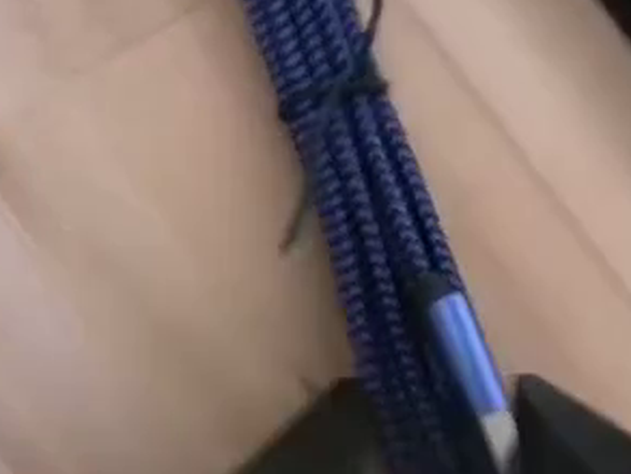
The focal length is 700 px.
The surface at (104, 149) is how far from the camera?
approx. 10.5 cm

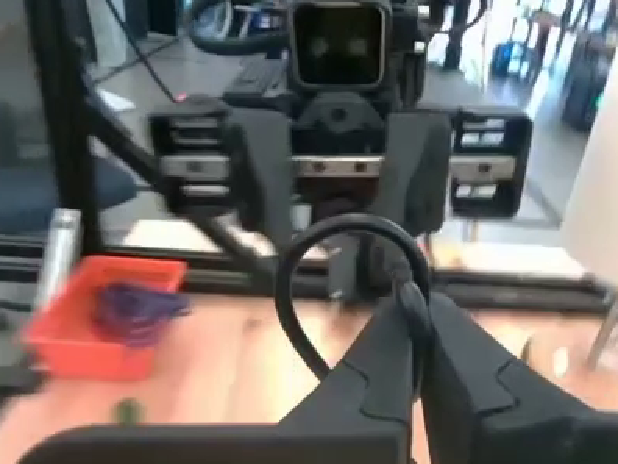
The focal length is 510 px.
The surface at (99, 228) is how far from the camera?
approx. 63.6 cm

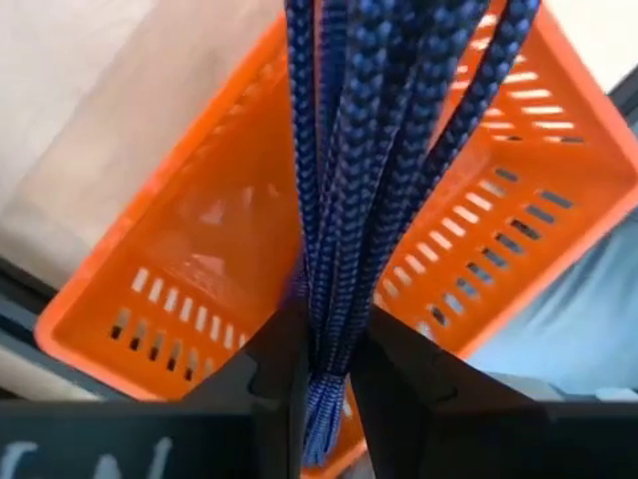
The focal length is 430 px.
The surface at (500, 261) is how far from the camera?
approx. 15.8 cm

